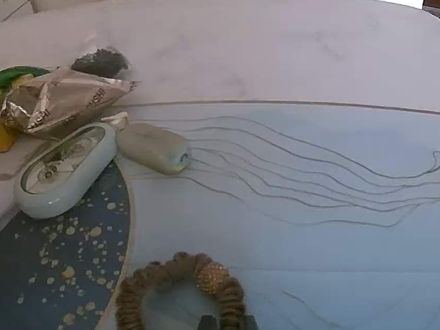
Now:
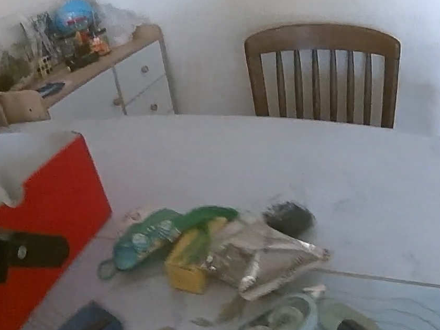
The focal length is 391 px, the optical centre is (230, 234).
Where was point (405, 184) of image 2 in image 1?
[239, 26]
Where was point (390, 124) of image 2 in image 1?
hidden
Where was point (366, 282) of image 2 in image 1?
[180, 107]
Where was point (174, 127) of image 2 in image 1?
[14, 27]
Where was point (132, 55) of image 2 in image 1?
out of view
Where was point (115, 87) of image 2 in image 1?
out of view
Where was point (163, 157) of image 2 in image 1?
out of view
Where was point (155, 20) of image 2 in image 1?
out of view
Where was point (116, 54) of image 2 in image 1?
out of view
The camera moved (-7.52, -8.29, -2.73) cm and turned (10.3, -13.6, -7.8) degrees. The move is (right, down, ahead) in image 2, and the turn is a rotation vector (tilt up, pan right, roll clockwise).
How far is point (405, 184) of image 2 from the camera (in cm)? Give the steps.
Match in image 1: (239, 26)
Lens distortion: too large to triangulate
Depth ~ 40.9 cm
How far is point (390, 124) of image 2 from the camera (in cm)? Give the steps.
Match in image 1: hidden, so can't triangulate
Depth ~ 104.0 cm
